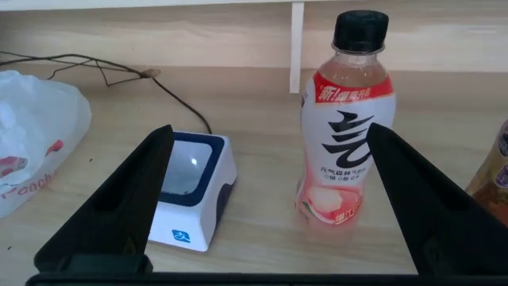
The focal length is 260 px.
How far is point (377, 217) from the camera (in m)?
0.280
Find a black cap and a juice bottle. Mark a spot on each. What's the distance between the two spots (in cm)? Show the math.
Black cap: pixel (362, 24), depth ≈ 14.2 cm
Juice bottle: pixel (348, 98), depth ≈ 15.8 cm
Difference in the image plane ≈ 3.8 cm
Depth difference = 15.8 − 14.2 = 1.6 cm
Straight-line distance = √(difference in the image plane² + depth difference²) = √(3.8² + 1.6²) = 4.1 cm
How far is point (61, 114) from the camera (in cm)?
36.0
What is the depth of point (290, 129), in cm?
39.9
